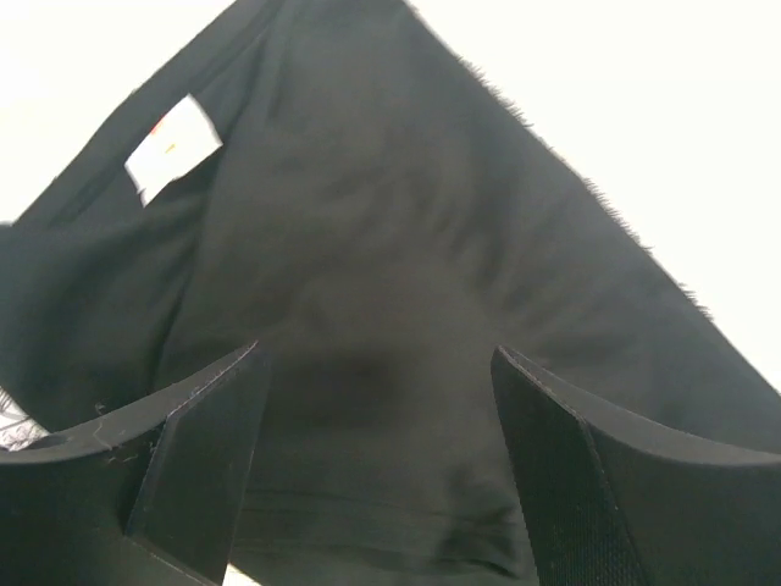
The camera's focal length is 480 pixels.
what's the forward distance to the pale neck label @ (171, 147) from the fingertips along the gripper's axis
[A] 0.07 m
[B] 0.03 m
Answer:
A
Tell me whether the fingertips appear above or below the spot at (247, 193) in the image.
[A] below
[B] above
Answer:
A
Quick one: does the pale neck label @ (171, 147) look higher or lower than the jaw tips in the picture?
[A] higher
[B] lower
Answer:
A
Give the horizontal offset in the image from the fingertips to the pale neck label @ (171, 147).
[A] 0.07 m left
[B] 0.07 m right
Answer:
A
